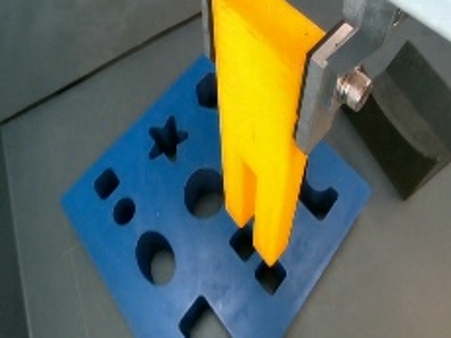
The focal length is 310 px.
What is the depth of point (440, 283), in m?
0.32
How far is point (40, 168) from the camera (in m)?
0.39
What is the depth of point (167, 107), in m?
0.35
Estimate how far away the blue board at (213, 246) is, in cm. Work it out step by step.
True size ≈ 23.5 cm
Opposite edges: (96, 162), (299, 307)
Size in pixels = √((299 − 96)² + (307 − 162)²) = 249 px
Distance = focal length × true size ÷ size in pixels = 310 × 23.5 ÷ 249 = 29.3 cm
